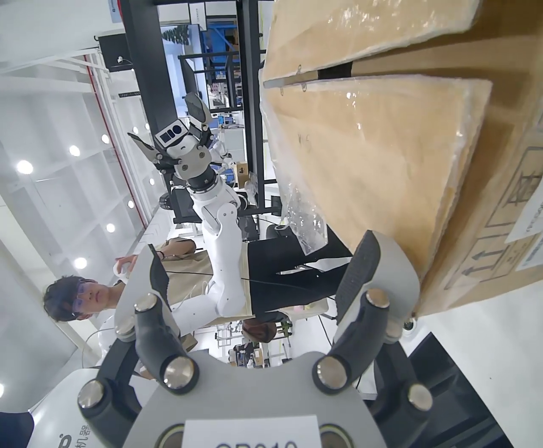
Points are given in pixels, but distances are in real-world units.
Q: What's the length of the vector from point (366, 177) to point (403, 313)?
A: 7.1 cm
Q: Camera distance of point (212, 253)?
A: 51.8 cm
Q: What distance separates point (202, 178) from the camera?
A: 40.4 cm
